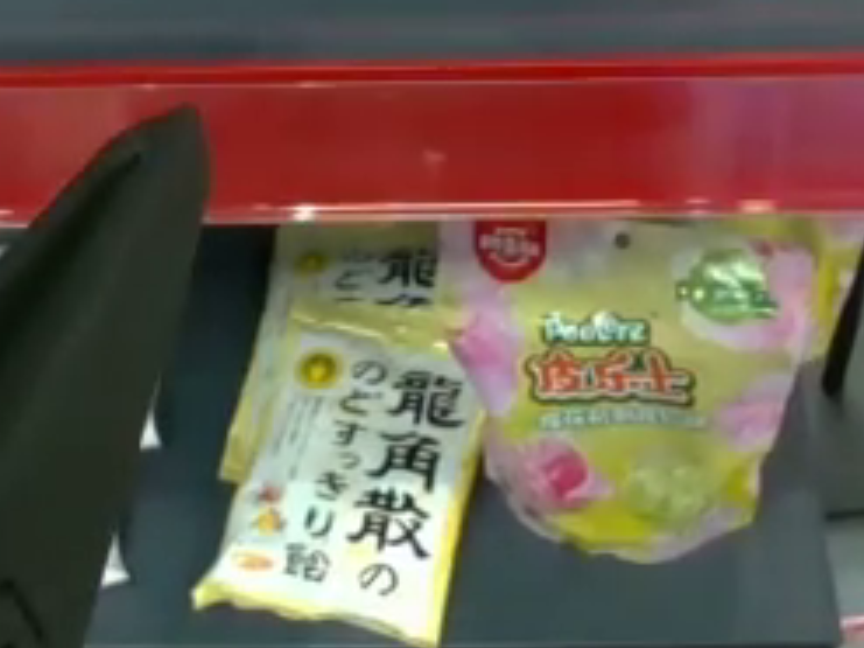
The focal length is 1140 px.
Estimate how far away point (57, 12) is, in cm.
28.1
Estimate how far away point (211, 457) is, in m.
0.650
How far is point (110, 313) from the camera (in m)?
0.097
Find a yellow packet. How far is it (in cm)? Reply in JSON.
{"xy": [634, 331], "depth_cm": 52.7}
